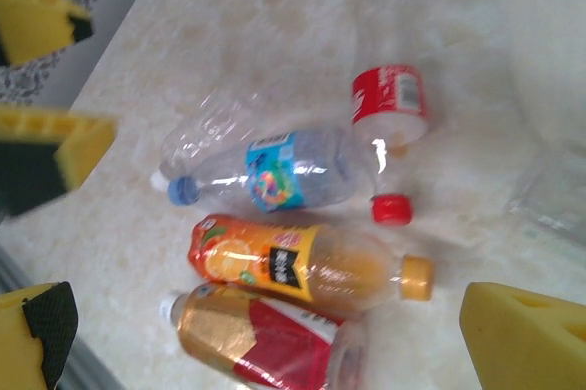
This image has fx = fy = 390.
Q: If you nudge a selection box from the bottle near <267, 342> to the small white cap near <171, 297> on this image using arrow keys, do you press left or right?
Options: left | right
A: left
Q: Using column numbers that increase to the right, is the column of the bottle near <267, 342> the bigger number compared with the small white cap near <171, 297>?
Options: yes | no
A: yes
